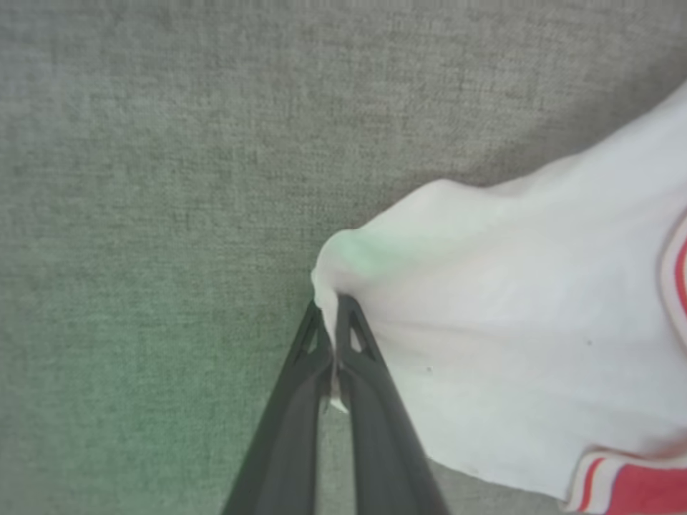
distance camera the white sleeve seen at (527, 321)
Use centimeters.
Answer: 9.9 cm
What's the range from the camera to the surface at (298, 202) (centimeters)?
Answer: 8.8 cm
how far away is the surface at (28, 365) from the camera in this shot
Use centimeters.
Answer: 9.1 cm
Work out how far the surface at (294, 236) is from the camera's viewpoint. Use centimeters.
Answer: 9.0 cm
Tell me how far into the scene the surface at (154, 76) sits, measured from the camera. Use centimeters.
Answer: 8.0 cm
The surface at (7, 465) is how far from the camera (centimeters)?
Answer: 9.7 cm
